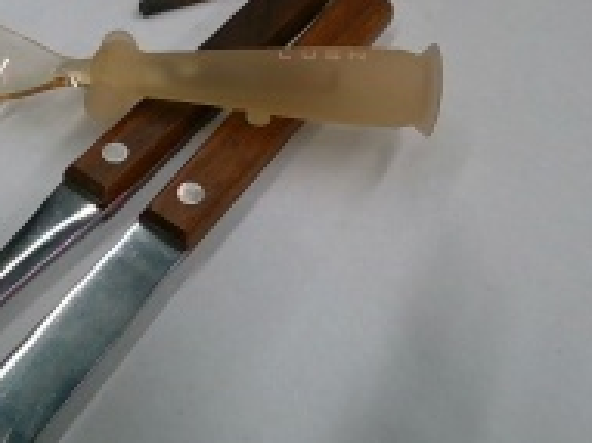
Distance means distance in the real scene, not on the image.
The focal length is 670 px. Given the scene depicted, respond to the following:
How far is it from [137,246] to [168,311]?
0.051ft

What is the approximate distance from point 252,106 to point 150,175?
0.028 m

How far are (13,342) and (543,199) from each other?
0.124 metres

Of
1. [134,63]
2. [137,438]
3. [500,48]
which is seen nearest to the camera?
[137,438]

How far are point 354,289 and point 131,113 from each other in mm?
64

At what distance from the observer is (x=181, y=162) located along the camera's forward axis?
15.5 centimetres

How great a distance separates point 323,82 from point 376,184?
0.099ft

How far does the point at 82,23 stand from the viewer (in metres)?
0.180

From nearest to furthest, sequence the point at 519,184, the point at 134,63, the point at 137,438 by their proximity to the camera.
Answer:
the point at 137,438 < the point at 134,63 < the point at 519,184

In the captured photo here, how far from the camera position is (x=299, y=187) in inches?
6.27

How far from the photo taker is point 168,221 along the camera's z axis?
13.9cm

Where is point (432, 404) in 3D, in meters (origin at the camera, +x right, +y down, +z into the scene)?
(0.026, 0.035, 0.135)

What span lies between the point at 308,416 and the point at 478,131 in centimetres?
8.9

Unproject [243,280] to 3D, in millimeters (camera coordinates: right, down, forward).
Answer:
(-12, 12, 143)

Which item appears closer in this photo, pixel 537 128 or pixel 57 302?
pixel 57 302

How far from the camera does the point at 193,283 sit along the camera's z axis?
141 millimetres

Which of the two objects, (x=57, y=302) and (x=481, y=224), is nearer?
(x=57, y=302)

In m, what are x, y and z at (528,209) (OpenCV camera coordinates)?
(0.054, -0.003, 0.166)

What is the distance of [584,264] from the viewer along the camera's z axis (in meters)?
0.159

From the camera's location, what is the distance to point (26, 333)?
0.423ft

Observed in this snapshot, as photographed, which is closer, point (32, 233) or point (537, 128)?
point (32, 233)

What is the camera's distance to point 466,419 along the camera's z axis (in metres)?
0.135

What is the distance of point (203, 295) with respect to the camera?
140 millimetres
